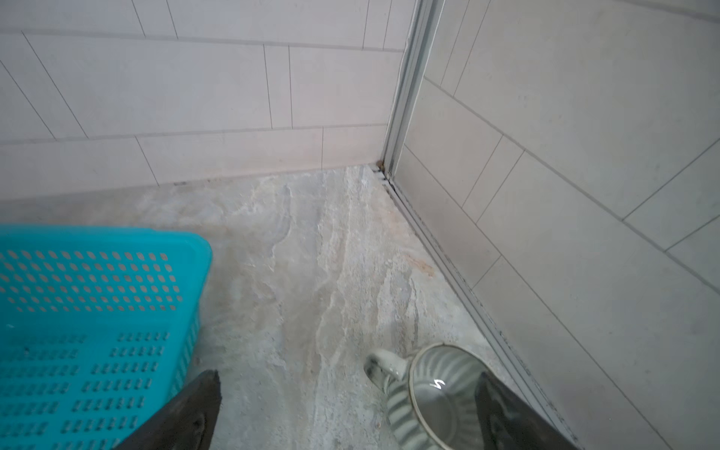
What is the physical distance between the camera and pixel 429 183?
474mm

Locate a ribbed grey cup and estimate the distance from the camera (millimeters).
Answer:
(435,398), 252 millimeters

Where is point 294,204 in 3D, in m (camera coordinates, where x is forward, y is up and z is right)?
(0.441, 0.056, -0.096)

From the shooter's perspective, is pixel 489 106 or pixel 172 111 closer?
pixel 489 106

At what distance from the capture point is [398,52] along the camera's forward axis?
0.452 metres

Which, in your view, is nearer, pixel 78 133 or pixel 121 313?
pixel 121 313

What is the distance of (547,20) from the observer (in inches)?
10.27

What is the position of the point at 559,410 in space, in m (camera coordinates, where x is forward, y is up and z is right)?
(0.312, -0.199, 0.263)

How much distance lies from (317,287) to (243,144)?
0.293 m

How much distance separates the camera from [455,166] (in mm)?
410

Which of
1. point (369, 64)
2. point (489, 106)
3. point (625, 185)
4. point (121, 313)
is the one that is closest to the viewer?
point (625, 185)

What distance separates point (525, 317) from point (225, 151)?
53.7 centimetres

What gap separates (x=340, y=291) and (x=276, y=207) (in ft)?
0.613

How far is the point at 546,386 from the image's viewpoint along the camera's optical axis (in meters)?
0.322

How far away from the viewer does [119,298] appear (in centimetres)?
26.4

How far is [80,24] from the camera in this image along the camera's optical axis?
0.306 metres

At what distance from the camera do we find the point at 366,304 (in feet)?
1.092

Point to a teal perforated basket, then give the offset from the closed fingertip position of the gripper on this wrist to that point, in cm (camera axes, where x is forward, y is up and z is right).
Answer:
[98, 312], offset (17.5, -2.2, -26.7)

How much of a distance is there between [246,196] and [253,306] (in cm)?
20.3
